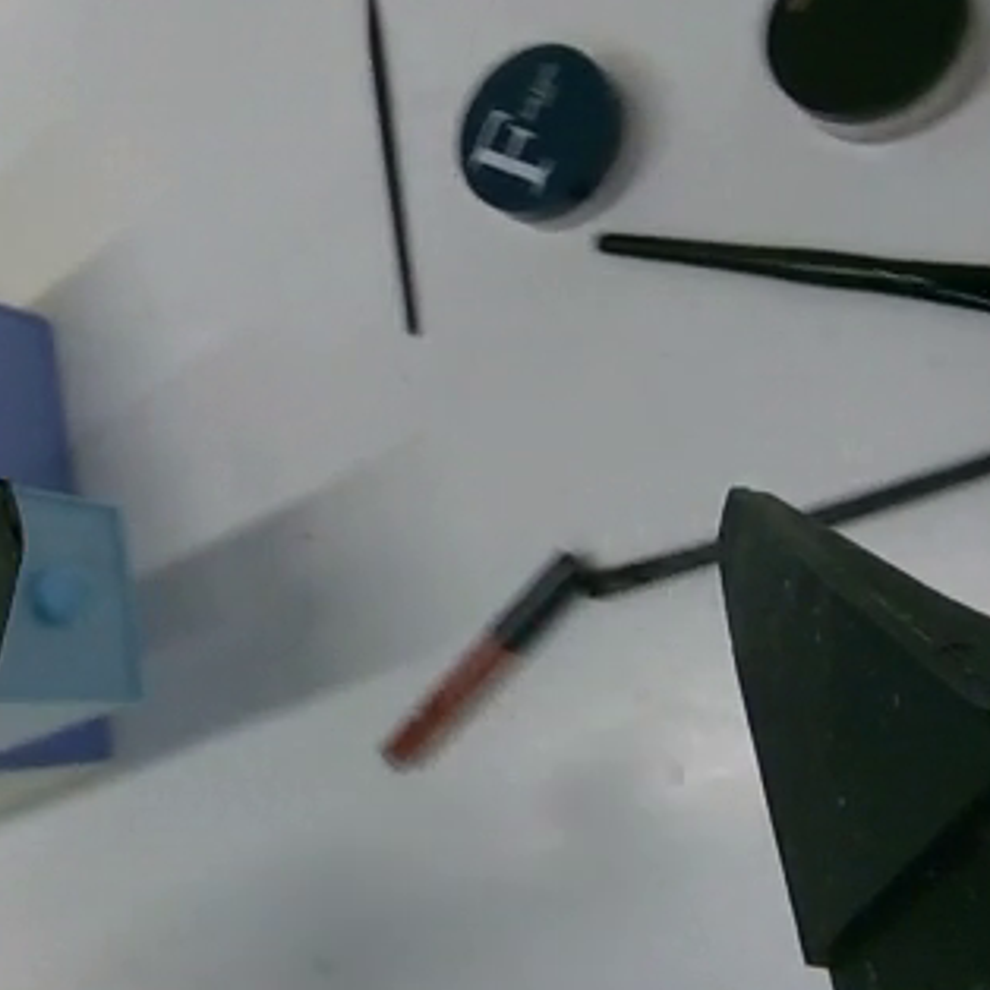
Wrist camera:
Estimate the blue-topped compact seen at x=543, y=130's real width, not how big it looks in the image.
About 0.062 m
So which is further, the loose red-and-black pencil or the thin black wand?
The loose red-and-black pencil
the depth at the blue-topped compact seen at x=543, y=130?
About 0.441 m
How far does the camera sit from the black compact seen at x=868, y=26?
About 0.374 m
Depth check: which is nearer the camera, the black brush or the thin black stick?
The black brush
